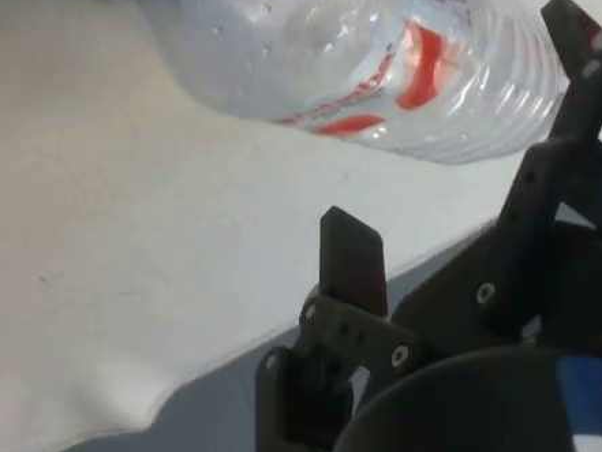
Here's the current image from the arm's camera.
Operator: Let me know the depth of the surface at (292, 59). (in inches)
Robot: The camera is 7.9 in from the surface at (292, 59).
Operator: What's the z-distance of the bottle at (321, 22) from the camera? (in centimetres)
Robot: Roughly 19.5 cm.
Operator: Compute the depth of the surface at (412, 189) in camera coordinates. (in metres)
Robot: Close to 0.523 m.
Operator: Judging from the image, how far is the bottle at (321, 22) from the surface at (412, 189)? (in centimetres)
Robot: Around 33.5 cm.
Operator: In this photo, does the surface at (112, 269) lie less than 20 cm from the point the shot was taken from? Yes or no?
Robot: no
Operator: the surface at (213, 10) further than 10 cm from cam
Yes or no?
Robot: yes
